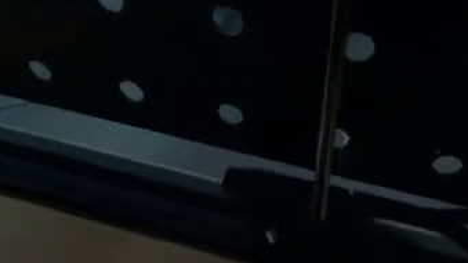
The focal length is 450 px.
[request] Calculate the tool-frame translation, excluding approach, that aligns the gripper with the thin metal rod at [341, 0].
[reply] right: 6 mm; up: 54 mm
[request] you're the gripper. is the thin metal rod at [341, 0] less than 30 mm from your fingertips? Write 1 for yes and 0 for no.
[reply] 0
